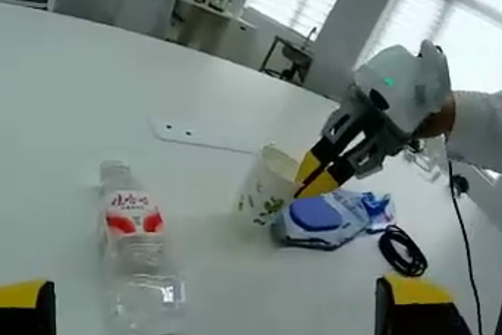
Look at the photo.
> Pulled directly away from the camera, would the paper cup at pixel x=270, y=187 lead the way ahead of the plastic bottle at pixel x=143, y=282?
Yes
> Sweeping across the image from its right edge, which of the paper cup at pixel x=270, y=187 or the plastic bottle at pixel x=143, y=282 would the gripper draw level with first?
The paper cup
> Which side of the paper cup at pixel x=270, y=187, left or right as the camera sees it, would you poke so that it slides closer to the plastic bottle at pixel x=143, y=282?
Right
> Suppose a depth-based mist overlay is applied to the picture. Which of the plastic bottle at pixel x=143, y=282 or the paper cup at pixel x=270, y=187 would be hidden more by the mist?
The paper cup
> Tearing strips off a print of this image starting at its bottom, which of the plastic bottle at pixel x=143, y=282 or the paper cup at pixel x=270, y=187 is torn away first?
The plastic bottle
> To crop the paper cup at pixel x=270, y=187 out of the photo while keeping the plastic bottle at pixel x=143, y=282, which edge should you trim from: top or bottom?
Top
